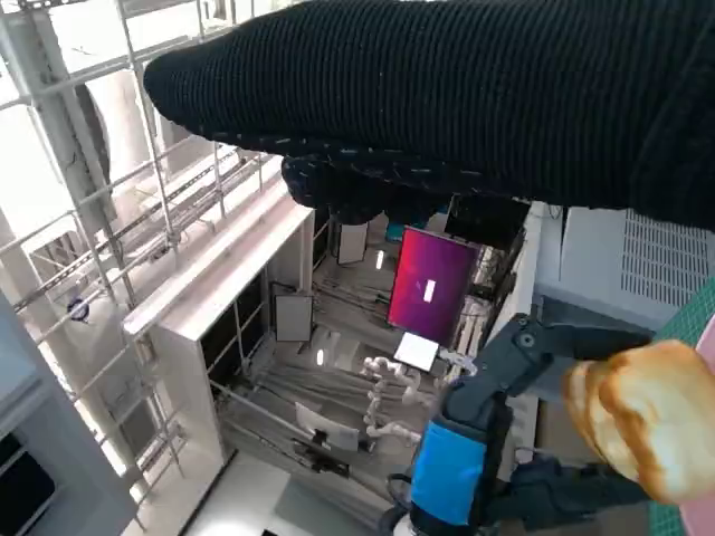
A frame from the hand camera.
Tell me the distance from the viewpoint to the spot at pixel (394, 85). (in m) Number only.
Answer:
0.102
Quick one: depth of the spot at pixel (333, 84) (m)? Number only.
Answer:
0.106
depth of the spot at pixel (458, 83)
(in m) Number only.
Answer:
0.099
Distance of the spot at pixel (432, 440) from the lens (m)? Number only.
Answer:
0.245
What depth would a depth sensor at the camera report for the spot at pixel (569, 122) (m)? Number only.
Answer:
0.093
Calculate the distance from the spot at pixel (587, 507) to the spot at pixel (690, 18). (in m) Number only.
Answer:
0.234
Is it the spot at pixel (587, 507) or the spot at pixel (690, 18) that's farther from the camera?
Answer:
spot at pixel (587, 507)
